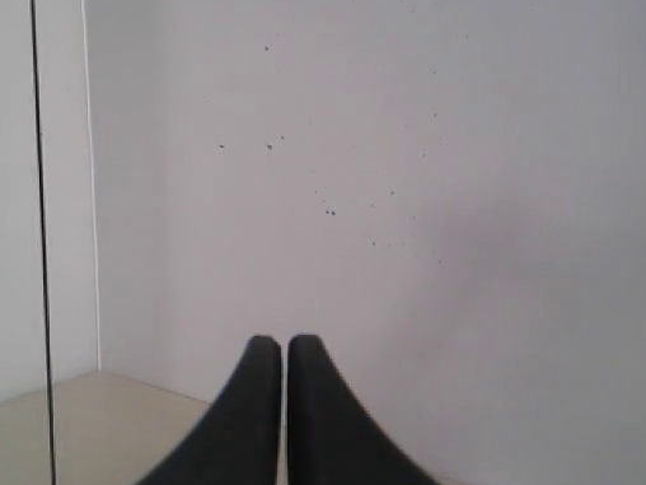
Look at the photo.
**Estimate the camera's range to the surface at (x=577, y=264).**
about 62.0cm

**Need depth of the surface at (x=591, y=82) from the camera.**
about 58.8cm

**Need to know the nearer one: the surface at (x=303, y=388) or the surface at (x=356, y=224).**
the surface at (x=303, y=388)

